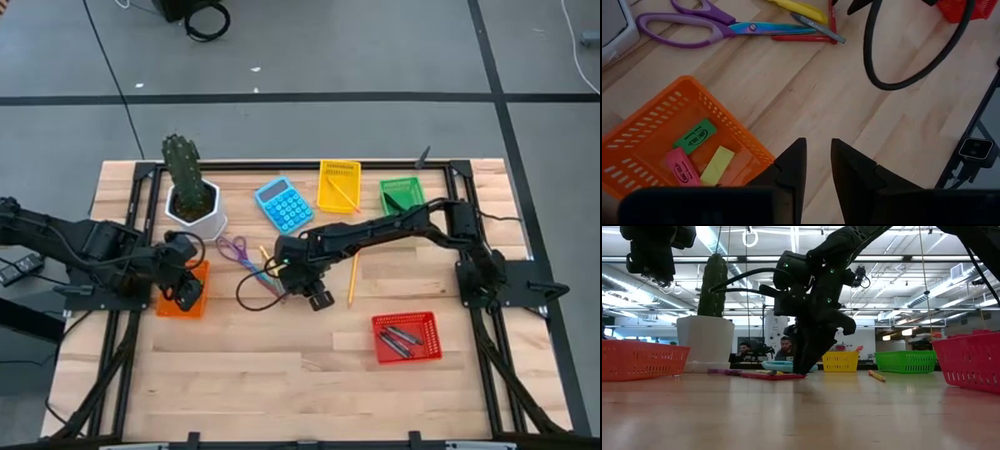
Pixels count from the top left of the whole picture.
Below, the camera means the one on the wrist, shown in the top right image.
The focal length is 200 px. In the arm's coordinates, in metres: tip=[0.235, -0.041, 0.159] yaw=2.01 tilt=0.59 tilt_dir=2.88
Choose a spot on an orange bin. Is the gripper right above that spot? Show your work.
Orange bin: pixel (652, 127)
Where the gripper would land: (759, 139)
Gap right in the picture ≈ -0.116 m
Gap up in the picture ≈ 0.015 m
Picture right, in the arm's axes = (cos(yaw), sin(yaw)) = (cos(2.01), sin(2.01)) = (-0.425, 0.905)
Picture up, in the arm's axes = (-sin(yaw), cos(yaw)) = (-0.905, -0.425)
Move = gap right · picture right + gap up · picture up = -0.116 · (-0.425, 0.905) + 0.015 · (-0.905, -0.425) = (0.036, -0.111) m
Goal = tip + move = (0.235, -0.041) + (0.036, -0.111) = (0.271, -0.152) m
Length of the move = √(0.036² + (-0.111)²) = 0.117 m
Lined up (within 0.02 m)? 0.117 ≥ 0.02, so no
